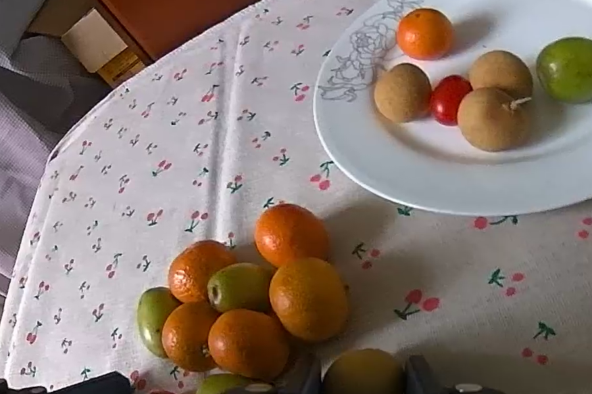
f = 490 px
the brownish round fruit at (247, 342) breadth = 0.03 m
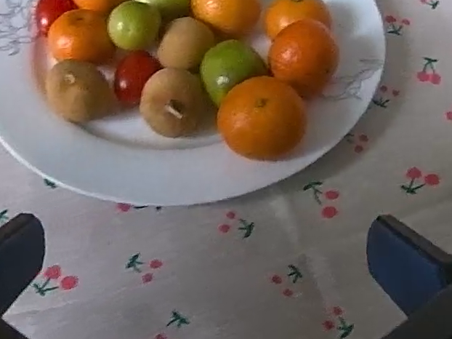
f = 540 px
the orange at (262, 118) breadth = 0.03 m
